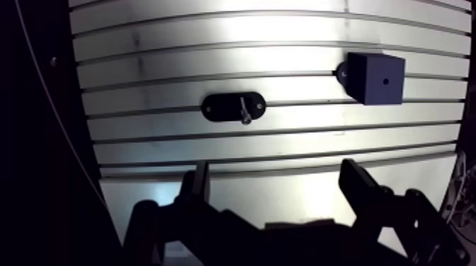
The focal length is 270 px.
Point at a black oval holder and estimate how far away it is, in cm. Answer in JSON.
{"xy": [234, 107], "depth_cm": 43.0}
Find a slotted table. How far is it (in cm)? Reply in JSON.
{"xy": [178, 148], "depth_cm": 47.5}
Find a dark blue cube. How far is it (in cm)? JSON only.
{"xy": [375, 77], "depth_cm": 35.6}
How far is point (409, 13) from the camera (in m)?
0.377
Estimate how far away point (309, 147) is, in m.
0.475
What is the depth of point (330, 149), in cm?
47.6
